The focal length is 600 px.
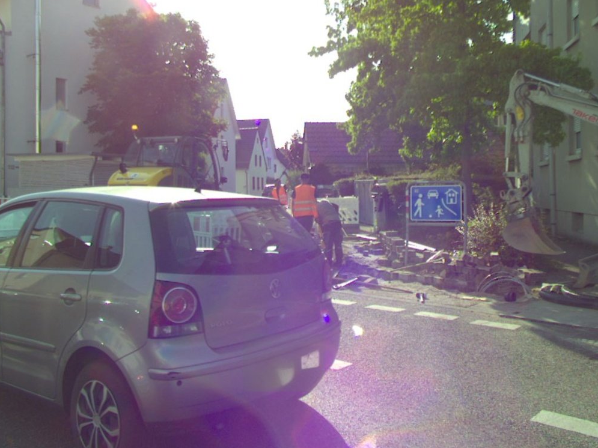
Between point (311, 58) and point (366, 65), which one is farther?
point (311, 58)

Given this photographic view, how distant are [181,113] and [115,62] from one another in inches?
139

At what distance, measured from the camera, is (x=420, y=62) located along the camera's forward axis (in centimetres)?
1406

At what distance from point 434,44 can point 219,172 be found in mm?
5804

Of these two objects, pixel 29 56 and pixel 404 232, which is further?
pixel 29 56

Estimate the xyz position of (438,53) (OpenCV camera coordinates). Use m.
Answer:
(2.99, -3.57, 12.77)

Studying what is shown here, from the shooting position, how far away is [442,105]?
14584 mm

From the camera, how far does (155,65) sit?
985 inches

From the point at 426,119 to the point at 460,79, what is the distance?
1917mm

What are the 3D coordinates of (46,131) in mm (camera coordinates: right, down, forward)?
(-11008, -3894, 25491)

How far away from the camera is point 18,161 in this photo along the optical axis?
839 inches

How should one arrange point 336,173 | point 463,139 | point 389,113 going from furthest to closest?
point 336,173, point 463,139, point 389,113

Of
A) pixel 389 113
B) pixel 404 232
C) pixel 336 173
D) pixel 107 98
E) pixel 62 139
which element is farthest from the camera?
pixel 336 173

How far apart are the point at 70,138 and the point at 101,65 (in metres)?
3.48

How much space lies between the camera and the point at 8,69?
23984 millimetres

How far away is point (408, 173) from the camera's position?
2965 centimetres

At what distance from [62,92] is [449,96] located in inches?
753

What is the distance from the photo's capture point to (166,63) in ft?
81.5

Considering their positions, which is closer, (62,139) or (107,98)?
(107,98)

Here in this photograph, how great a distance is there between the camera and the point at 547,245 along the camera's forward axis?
8292 mm

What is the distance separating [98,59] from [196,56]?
5.32 m

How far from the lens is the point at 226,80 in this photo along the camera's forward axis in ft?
88.2

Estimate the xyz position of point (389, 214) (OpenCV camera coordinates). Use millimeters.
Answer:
(2446, -271, 16354)
